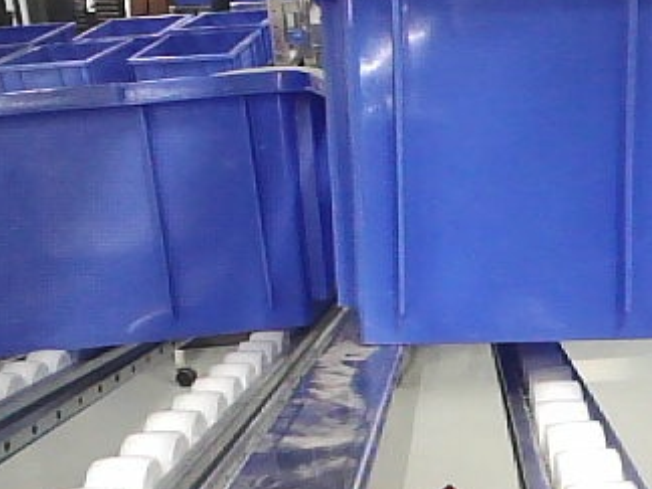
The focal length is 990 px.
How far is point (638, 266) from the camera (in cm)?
46.4
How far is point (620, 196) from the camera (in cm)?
45.2
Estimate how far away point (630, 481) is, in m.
0.364
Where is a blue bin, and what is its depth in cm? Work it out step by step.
Location: (105, 214)
Edges: (67, 88), (91, 345)
Size in the image = √((91 - 67)² + (345 - 88)²) = 258 px
Actual size ≈ 16.7 cm
Depth = focal length × actual size / size in the image = 990 × 16.7 / 258 = 64.1 cm
